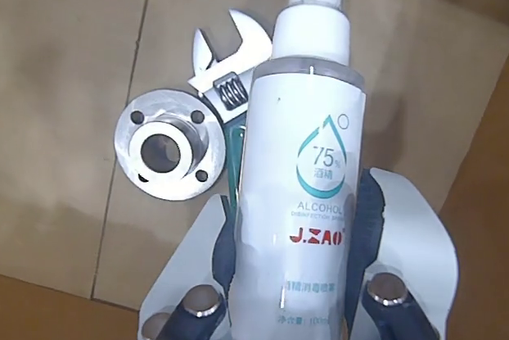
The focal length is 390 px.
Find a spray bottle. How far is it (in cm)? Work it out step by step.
Position in the image: (297, 200)
Opposite edges: (243, 153), (358, 164)
Size in pixels = √((358 - 243)² + (164 - 153)²) = 116 px
Actual size ≈ 3.5 cm
Depth = focal length · actual size / size in pixels = 390 · 3.5 / 116 = 11.8 cm
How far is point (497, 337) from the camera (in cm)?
16.0
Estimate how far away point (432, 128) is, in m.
0.202
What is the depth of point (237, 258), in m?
0.116
